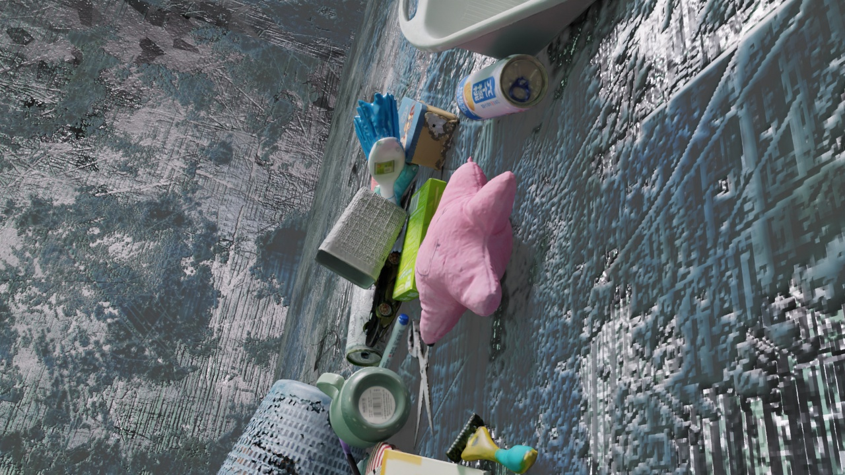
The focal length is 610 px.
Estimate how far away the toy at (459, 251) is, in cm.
57.9
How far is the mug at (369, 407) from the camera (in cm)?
71.4
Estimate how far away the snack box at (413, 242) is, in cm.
82.0
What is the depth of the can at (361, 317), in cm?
92.8
